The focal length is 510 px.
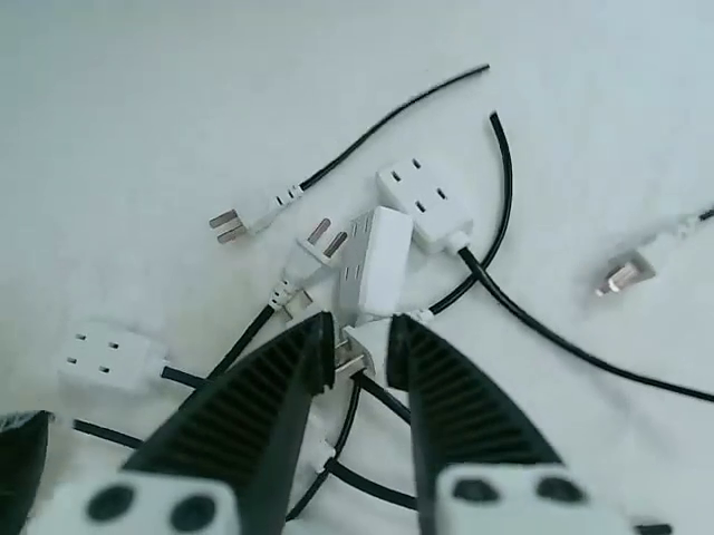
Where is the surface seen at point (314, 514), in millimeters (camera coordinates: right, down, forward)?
(-16, 108, 216)

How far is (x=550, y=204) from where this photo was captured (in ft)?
0.802

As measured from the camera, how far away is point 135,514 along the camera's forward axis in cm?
7.0

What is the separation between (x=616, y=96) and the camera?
0.859 ft

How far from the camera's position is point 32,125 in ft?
1.251

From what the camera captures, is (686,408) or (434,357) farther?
(686,408)

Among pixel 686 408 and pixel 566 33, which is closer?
pixel 686 408

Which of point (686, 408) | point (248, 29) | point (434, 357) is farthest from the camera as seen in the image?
point (248, 29)

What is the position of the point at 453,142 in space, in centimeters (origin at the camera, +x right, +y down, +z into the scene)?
(5.5, -6.3, 27.3)

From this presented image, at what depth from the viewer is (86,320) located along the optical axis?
292mm

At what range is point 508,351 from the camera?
0.222 meters

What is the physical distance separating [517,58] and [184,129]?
0.688 feet

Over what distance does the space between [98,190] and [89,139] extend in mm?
48

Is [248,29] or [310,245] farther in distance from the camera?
[248,29]

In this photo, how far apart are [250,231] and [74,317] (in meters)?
0.116

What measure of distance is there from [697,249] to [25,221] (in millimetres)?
388

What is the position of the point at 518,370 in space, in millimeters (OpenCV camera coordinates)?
(72, 48, 217)

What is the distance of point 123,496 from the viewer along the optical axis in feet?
0.237

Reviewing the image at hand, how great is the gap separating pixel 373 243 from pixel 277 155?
0.324 ft

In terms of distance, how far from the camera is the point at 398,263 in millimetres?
240

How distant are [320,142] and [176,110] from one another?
113 millimetres

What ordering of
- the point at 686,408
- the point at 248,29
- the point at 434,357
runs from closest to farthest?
the point at 434,357, the point at 686,408, the point at 248,29

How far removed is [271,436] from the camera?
9.1cm
